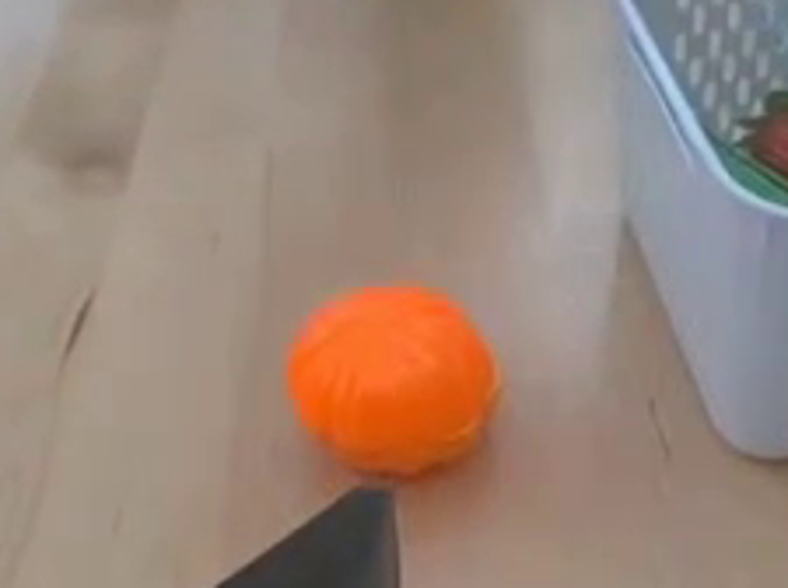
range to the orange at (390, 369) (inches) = 10.9
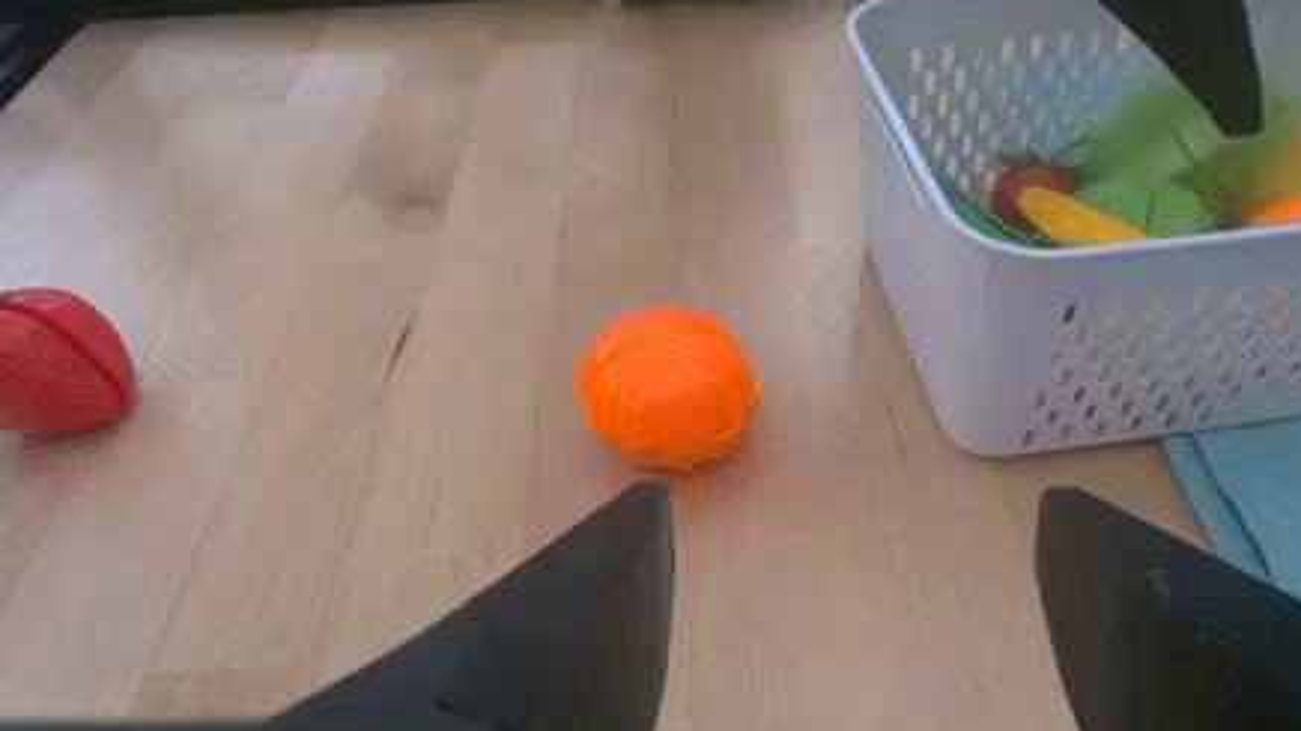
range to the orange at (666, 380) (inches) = 10.9
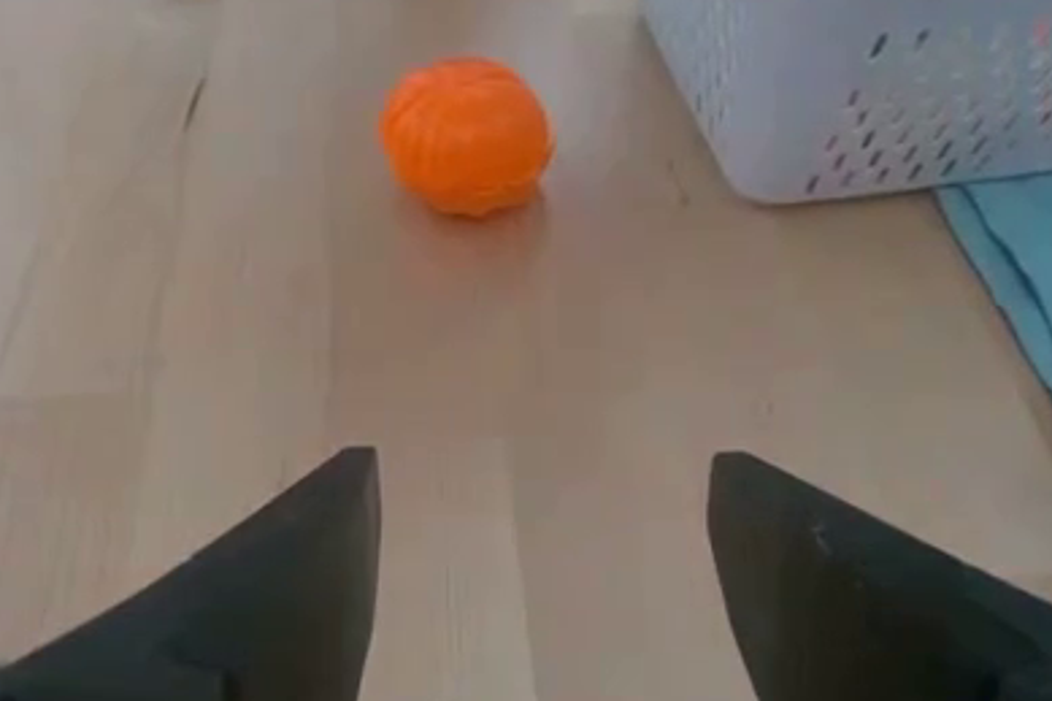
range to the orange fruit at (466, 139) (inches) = 10.1
